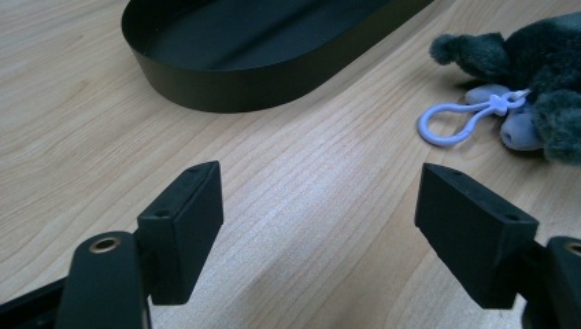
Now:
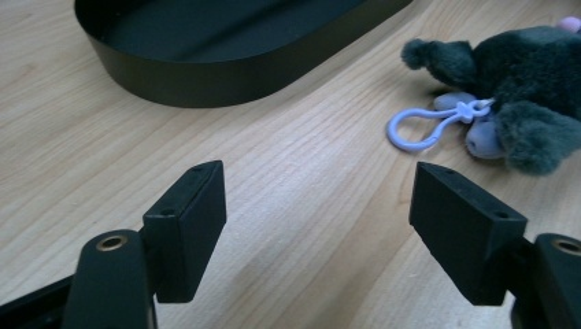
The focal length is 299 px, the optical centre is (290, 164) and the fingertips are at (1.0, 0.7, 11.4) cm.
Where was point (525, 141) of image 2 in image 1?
[564, 130]
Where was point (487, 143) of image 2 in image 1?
[523, 134]
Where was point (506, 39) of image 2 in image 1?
[540, 27]
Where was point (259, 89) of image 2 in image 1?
[289, 93]
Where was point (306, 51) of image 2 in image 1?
[334, 53]
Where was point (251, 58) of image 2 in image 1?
[282, 63]
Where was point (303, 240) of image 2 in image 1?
[339, 234]
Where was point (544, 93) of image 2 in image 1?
out of view
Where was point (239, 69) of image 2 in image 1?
[271, 74]
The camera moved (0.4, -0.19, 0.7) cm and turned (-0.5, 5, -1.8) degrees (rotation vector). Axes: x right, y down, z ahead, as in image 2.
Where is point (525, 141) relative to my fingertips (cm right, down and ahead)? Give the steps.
In image 1: (564, 130)
Lens distortion: small
Without the rotation = (564, 130) rotated by (0.5, -5, 1.8) degrees = (521, 137)
Parallax in x = 521 − 525 = -4 px, too small to triangulate
Depth by eye ≈ 12.1 cm
Right of the camera = (x − centre x) × depth ÷ focal length = (525 − 290) × 12.1 ÷ 299 = 9.5 cm
Down from the camera = (y − centre y) × depth ÷ focal length = (141 − 164) × 12.1 ÷ 299 = -0.9 cm
Offset = (right, down, depth) − fingertips = (9.5, -0.9, 12.1) − (1.0, 0.7, 11.4) = (8.5, -1.6, 0.7) cm
Between the fingers? no
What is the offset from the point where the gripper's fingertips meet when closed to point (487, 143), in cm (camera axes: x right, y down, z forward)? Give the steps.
In image 1: (523, 134)
Lens distortion: small
Without the rotation = (523, 134) rotated by (0.5, -5, 1.8) degrees = (485, 140)
Parallax in y = 140 − 143 = -3 px, too small to triangulate
Depth by eye ≈ 14.9 cm
Right of the camera = (x − centre x) × depth ÷ focal length = (487 − 290) × 14.9 ÷ 299 = 9.8 cm
Down from the camera = (y − centre y) × depth ÷ focal length = (143 − 164) × 14.9 ÷ 299 = -1.0 cm
Offset = (right, down, depth) − fingertips = (9.8, -1.0, 14.9) − (1.0, 0.7, 11.4) = (8.8, -1.7, 3.5) cm
Between the fingers? no
